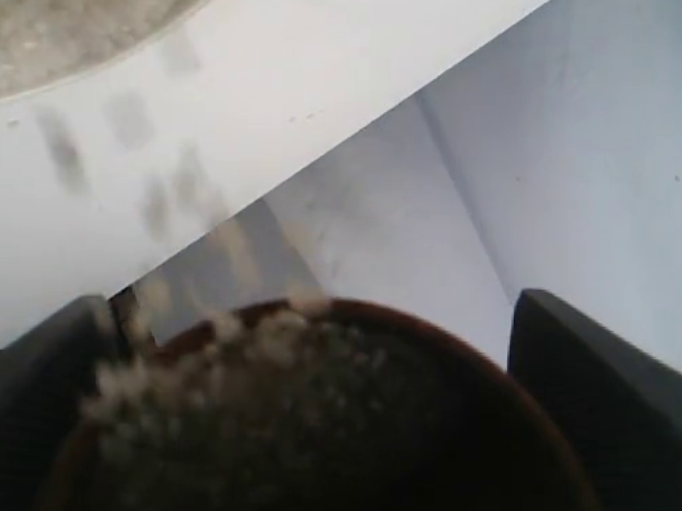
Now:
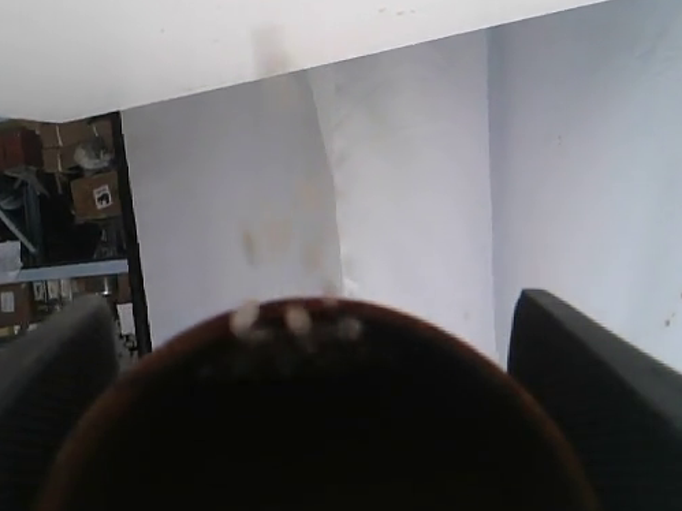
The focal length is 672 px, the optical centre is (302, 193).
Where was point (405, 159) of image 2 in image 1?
[392, 245]
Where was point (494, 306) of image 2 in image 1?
hidden
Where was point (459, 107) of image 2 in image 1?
[423, 179]
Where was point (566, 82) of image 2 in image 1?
[510, 122]
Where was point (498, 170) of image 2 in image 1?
[483, 224]
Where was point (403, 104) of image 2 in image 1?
[371, 196]
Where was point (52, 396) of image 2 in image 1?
on the gripper
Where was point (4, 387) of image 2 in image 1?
on the gripper
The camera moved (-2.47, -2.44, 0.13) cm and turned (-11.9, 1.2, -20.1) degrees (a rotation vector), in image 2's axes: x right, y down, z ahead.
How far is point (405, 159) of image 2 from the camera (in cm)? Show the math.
Match in image 1: (392, 245)
Lens distortion: small
Without the rotation = (392, 245) rotated by (11.9, -1.2, 20.1) degrees = (379, 133)
Disparity in x = 379 - 405 = -26 px
Pixels from centre = 379 - 302 = 77 px
Depth = (focal length × move right - pixels from centre × move ahead) / disparity = (672 × (-2.47) - 77 × 0.13) / (-26) = (-1659.84 - 10.01) / (-26) = -1669.85 / (-26) = 64.2 cm
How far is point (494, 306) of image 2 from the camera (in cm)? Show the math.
Match in image 1: hidden, so can't triangulate
Depth by eye ≈ 63.6 cm
